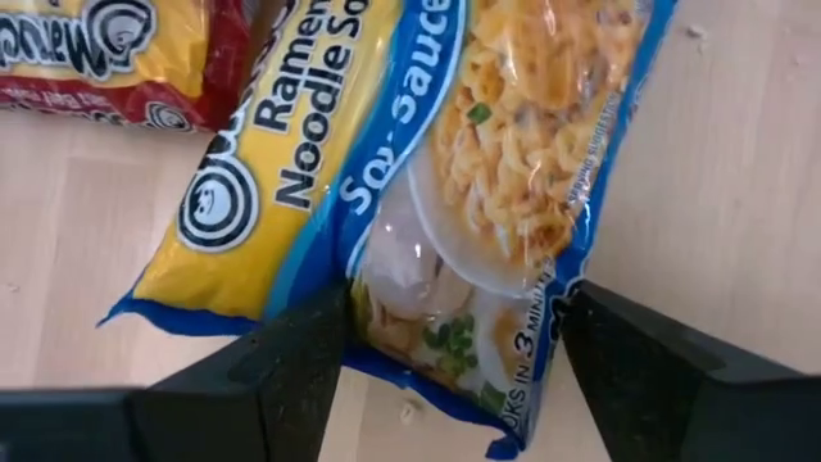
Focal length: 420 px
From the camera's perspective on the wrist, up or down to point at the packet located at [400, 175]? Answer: up
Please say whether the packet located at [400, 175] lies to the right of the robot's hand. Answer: No
